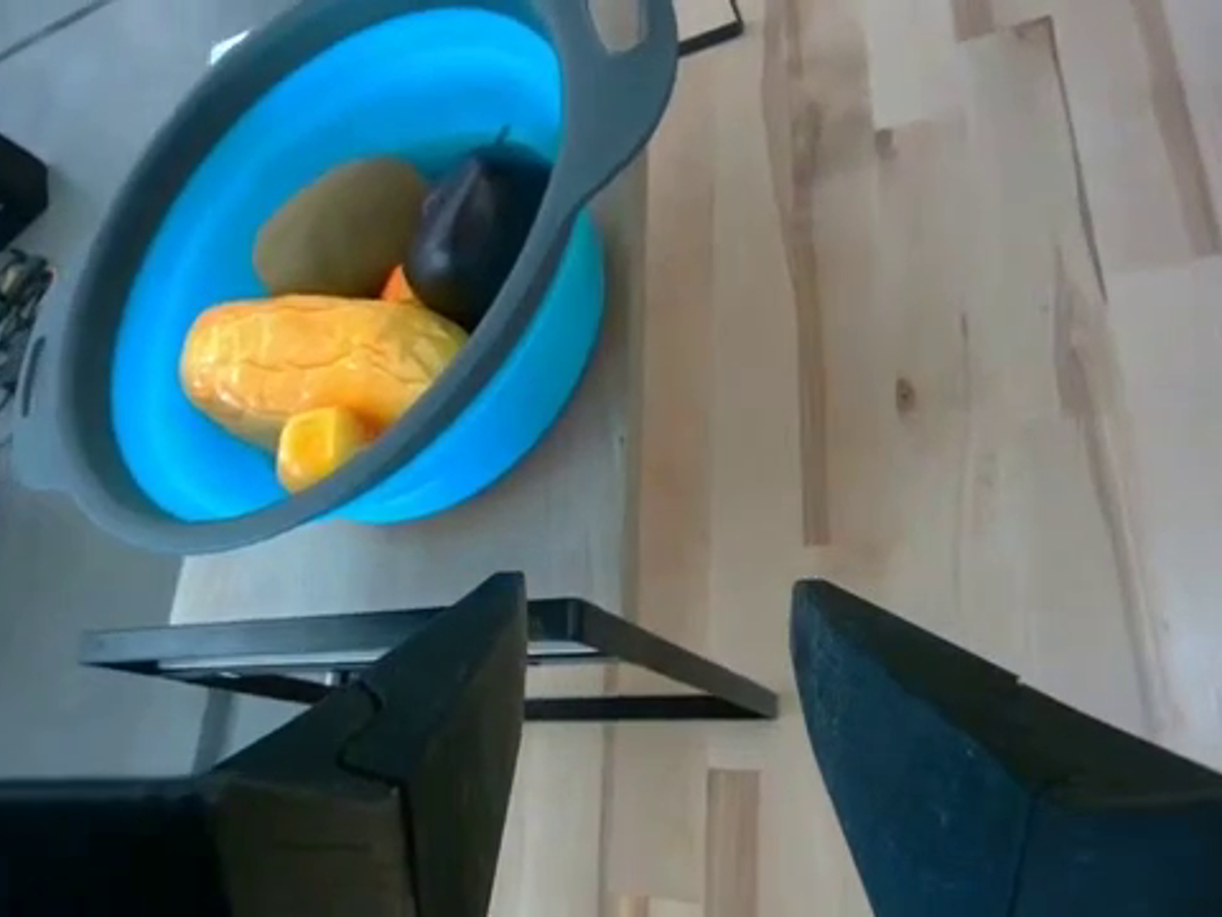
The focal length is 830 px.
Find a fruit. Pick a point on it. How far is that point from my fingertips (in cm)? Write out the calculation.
Where the fingertips would meet: at (661, 610), depth ≈ 11.0 cm
Fruit: at (484, 202), depth ≈ 24.1 cm
Ahead = object depth − fingertip depth = 24.1 − 11.0 = 13.1 cm
Right of the fingertips ≈ -3.9 cm
Down from the fingertips ≈ -9.6 cm
Distance = √(ahead² + right² + down²) = √(13.1² + (-3.9)² + (-9.6)²) = 16.7 cm
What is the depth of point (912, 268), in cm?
38.9
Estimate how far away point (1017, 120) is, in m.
0.391
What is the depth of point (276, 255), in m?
0.281
